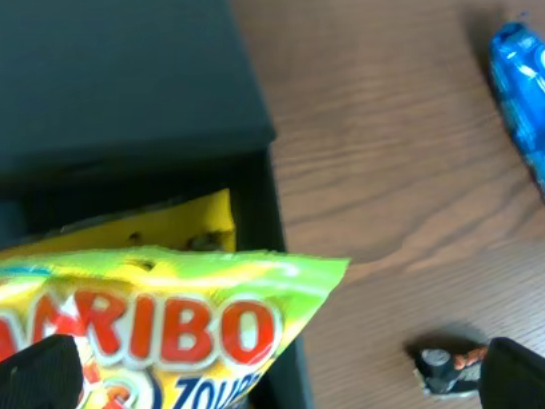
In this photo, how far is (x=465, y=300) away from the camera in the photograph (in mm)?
306

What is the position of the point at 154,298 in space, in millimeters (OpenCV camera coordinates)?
(-38, 31, 141)

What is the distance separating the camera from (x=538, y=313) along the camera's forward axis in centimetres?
33.0

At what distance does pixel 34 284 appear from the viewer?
0.439 ft

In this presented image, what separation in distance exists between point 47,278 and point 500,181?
0.308 m

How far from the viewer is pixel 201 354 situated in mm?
143

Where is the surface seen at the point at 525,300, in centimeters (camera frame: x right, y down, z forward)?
(19.3, 7.3, 32.6)

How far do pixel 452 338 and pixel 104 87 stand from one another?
27.1 cm

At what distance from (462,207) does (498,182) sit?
4.0 cm

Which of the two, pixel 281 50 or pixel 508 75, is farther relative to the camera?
pixel 508 75

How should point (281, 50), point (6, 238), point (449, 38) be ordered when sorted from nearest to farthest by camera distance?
point (6, 238) → point (281, 50) → point (449, 38)

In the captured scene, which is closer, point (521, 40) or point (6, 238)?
point (6, 238)

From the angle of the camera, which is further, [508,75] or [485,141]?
[485,141]

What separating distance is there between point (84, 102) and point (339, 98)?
0.167 metres

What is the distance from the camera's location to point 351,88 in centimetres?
28.2

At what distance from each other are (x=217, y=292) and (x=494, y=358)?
8.6 centimetres

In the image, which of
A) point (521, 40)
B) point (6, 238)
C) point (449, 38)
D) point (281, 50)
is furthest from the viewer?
point (449, 38)

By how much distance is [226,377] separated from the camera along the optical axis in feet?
0.477

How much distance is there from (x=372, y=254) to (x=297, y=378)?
12.2 cm

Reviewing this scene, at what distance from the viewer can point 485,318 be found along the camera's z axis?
1.023ft

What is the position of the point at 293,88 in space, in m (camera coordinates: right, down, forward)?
(0.013, -0.071, 0.268)

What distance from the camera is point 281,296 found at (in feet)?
0.486

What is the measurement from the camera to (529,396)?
76mm
